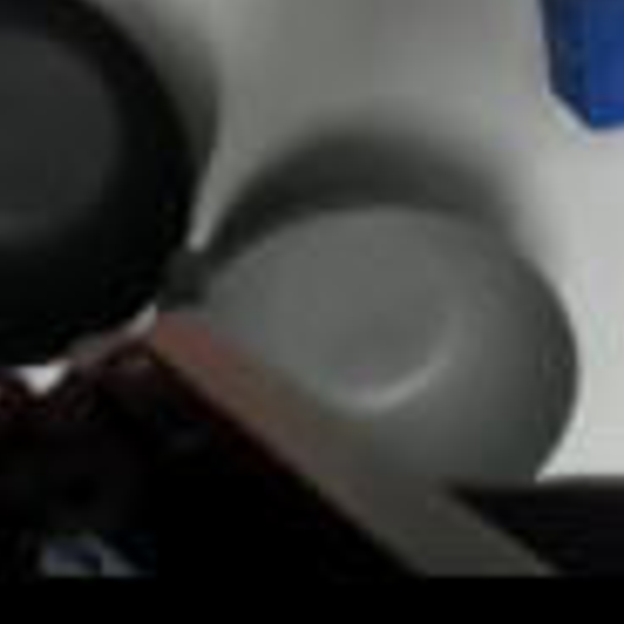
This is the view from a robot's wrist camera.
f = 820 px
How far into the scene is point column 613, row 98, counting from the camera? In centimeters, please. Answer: 30.9 centimeters
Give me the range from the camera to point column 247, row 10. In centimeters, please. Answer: 33.5 centimeters
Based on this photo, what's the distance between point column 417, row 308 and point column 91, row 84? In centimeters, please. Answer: 18.7 centimeters
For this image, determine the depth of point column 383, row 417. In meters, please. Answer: 0.436 meters
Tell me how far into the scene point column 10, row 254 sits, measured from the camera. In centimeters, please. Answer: 37.6 centimeters
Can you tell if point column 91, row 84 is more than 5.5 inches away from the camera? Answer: yes
